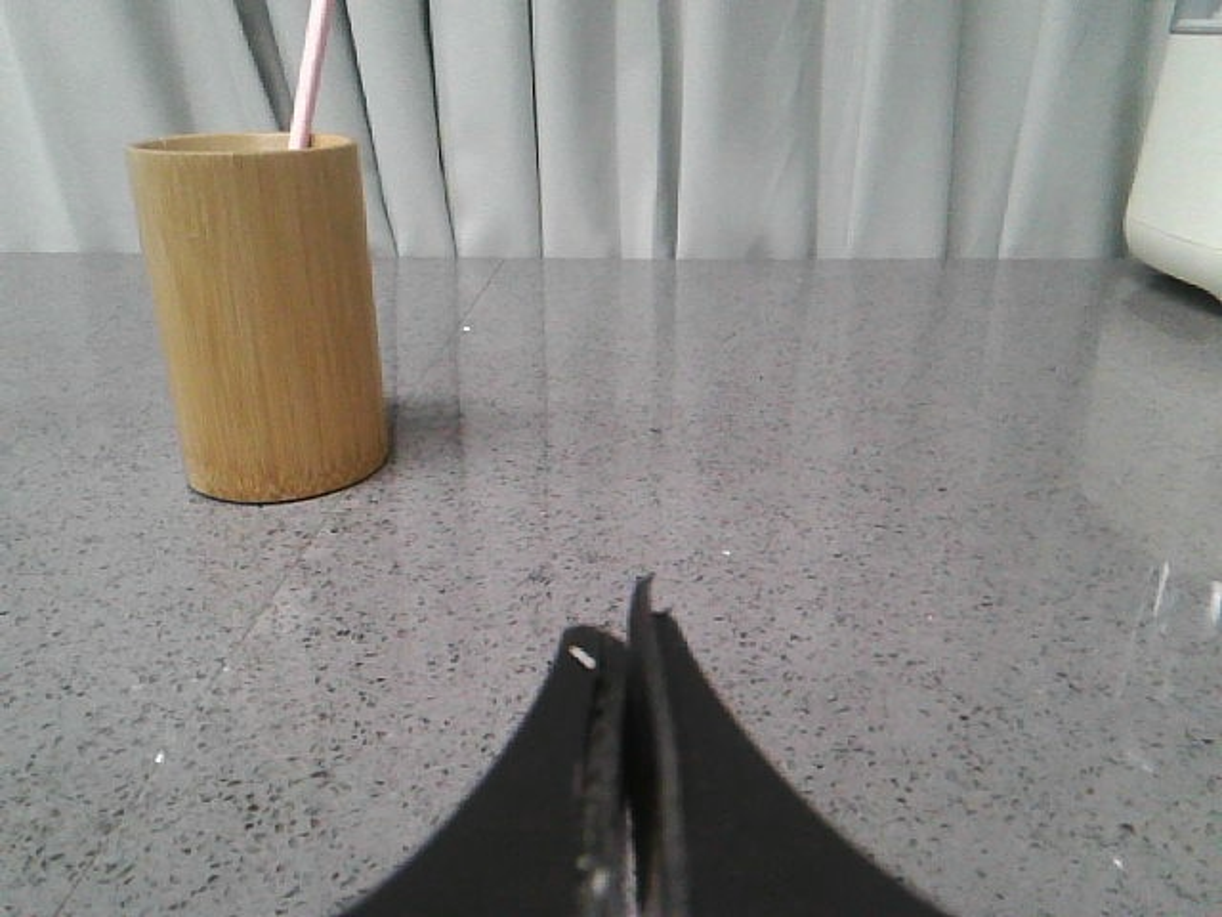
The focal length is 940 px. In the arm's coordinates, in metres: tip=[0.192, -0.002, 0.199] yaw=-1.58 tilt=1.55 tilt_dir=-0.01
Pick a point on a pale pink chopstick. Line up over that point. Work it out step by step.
Pale pink chopstick: at (308, 73)
Going straight down, the gripper lands: below the image
Gap right in the image ≈ -0.121 m
Gap up in the image ≈ 0.311 m
Image right, in the arm's axes = (cos(yaw), sin(yaw)) = (cos(-1.58), sin(-1.58)) = (-0.009, -1.000)
Image up, in the arm's axes = (-sin(yaw), cos(yaw)) = (1.000, -0.009)
Move = gap right · image right + gap up · image up = -0.121 · (-0.009, -1.000) + 0.311 · (1.000, -0.009) = (0.312, 0.118) m
Goal = tip + move = (0.192, -0.002) + (0.312, 0.118) = (0.504, 0.116) m
Length of the move = √(0.312² + 0.118²) = 0.334 m
Lined up already (within 0.02 m)? 0.334 ≥ 0.02, so no
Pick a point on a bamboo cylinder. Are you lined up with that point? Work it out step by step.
Bamboo cylinder: at (264, 316)
Going straight down, the gripper lands: below the image
Gap right in the image ≈ -0.126 m
Gap up in the image ≈ 0.231 m
Image right, in the arm's axes = (cos(yaw), sin(yaw)) = (cos(-1.58), sin(-1.58)) = (-0.009, -1.000)
Image up, in the arm's axes = (-sin(yaw), cos(yaw)) = (1.000, -0.009)
Move = gap right · image right + gap up · image up = -0.126 · (-0.009, -1.000) + 0.231 · (1.000, -0.009) = (0.232, 0.124) m
Goal = tip + move = (0.192, -0.002) + (0.232, 0.124) = (0.424, 0.122) m
Length of the move = √(0.232² + 0.124²) = 0.263 m
Lined up (within 0.02 m)? 0.263 ≥ 0.02, so no
